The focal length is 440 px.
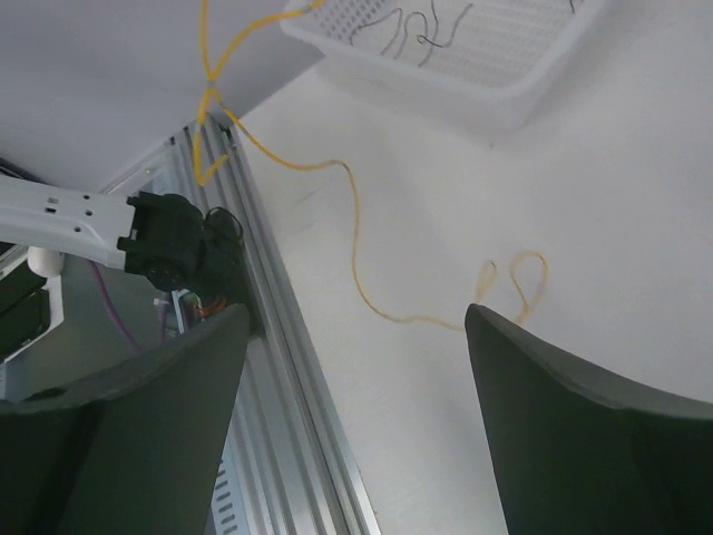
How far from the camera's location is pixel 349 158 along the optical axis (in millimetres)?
536

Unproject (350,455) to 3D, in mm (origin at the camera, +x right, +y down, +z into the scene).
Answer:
(-9, 177, 408)

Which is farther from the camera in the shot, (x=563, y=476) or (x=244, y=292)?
(x=244, y=292)

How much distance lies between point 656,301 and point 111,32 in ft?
2.25

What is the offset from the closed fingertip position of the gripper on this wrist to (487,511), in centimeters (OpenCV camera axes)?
(10.4, 17.9, 19.8)

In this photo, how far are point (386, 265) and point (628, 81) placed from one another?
0.985 ft

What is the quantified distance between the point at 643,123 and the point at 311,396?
1.362 feet

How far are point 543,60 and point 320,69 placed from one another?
0.36 metres

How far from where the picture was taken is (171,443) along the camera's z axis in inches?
3.59

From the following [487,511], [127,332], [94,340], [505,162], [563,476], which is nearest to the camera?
[563,476]

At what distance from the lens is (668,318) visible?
0.34 meters

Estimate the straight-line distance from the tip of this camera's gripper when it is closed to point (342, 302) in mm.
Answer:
319

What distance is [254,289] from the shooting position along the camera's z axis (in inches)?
20.57

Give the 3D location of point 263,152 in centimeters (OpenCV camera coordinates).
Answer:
(-13.4, -16.1, 60.2)

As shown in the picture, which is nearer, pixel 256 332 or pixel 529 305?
pixel 529 305

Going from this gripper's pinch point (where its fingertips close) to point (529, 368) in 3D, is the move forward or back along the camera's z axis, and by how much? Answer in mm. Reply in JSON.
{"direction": "back", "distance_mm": 53}

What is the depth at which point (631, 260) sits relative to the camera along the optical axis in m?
0.37

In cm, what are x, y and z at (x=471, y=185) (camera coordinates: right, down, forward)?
(11.7, -8.7, 45.5)

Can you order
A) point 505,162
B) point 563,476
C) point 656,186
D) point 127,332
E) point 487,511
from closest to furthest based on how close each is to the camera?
point 563,476, point 487,511, point 656,186, point 505,162, point 127,332

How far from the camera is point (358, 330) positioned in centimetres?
44.9

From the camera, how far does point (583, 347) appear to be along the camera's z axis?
0.36 metres

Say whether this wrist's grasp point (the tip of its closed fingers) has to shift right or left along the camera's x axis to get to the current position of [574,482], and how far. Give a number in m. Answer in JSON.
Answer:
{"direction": "right", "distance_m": 0.040}

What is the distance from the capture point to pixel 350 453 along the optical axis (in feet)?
1.34

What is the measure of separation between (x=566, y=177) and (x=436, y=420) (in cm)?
26.0

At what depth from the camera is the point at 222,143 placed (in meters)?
0.66

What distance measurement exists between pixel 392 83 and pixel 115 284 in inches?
18.95

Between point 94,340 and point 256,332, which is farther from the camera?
point 94,340
